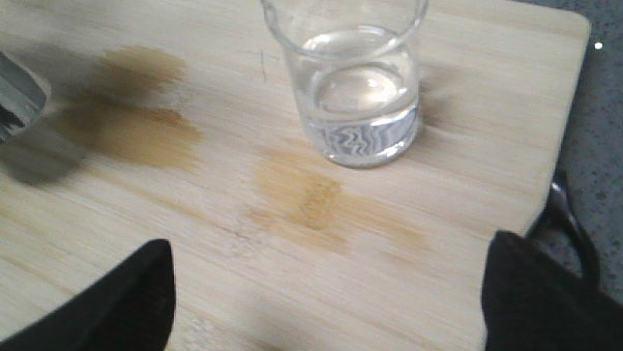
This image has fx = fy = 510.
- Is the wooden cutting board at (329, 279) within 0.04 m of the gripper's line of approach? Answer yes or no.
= Yes
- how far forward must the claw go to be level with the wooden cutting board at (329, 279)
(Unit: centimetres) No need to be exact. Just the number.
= 4
